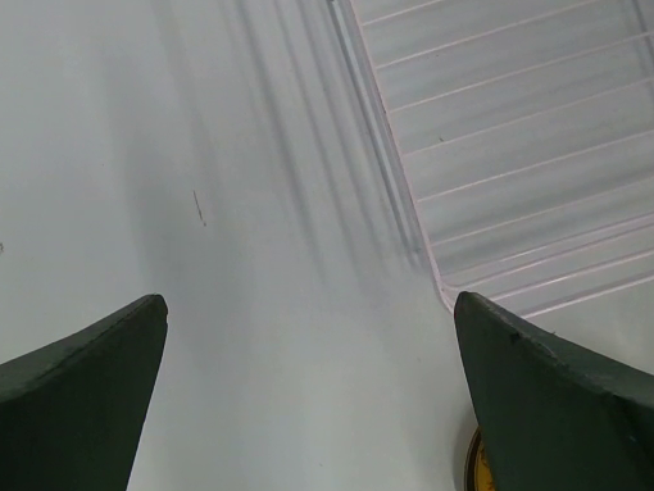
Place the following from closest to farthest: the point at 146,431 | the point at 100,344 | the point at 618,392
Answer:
the point at 618,392, the point at 100,344, the point at 146,431

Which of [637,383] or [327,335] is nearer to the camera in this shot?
[637,383]

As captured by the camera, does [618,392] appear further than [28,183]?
No

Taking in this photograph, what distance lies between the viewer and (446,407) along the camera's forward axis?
331 millimetres

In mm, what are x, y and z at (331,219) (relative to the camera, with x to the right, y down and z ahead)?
(2, -18, 331)

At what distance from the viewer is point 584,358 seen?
94mm

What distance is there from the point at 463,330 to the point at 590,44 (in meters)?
0.287

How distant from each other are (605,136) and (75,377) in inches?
13.84

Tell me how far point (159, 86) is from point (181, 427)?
227 mm

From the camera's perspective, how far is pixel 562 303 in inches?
13.16

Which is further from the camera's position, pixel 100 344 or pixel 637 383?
pixel 100 344

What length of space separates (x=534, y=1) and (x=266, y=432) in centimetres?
33.8

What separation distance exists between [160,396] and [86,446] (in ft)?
0.798

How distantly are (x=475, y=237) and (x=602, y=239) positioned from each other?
3.34 inches

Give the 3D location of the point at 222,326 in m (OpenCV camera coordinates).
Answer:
(-0.069, 0.052, 0.328)

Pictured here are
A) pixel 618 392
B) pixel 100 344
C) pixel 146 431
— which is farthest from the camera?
pixel 146 431

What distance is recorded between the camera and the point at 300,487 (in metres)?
0.327

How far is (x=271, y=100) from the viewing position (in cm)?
33.2

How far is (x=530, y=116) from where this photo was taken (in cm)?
33.5

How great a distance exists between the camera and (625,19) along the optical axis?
1.111 feet

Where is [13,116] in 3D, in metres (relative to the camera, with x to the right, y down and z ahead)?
(-0.211, -0.087, 0.328)

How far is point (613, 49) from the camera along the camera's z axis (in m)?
0.338

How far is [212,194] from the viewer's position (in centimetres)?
33.0
